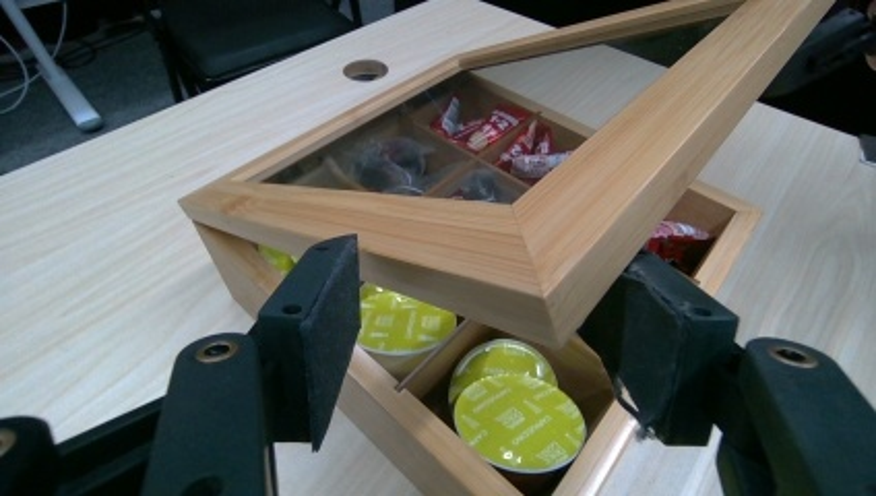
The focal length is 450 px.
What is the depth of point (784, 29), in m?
0.164
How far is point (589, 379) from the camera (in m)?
0.205
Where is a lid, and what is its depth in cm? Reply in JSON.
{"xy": [519, 420], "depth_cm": 18.3}
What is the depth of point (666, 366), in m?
0.073
